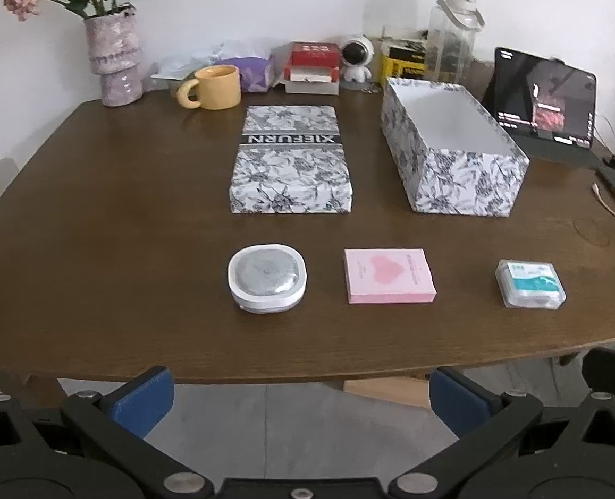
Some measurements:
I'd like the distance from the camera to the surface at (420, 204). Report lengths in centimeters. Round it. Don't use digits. Fifty-one centimetres
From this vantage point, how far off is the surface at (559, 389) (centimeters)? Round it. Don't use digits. One hundred four centimetres
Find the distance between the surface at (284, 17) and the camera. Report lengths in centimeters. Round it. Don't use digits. Eighty centimetres
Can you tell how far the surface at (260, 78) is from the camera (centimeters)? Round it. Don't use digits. Eighty centimetres
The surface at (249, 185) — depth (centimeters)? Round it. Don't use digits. Forty-nine centimetres
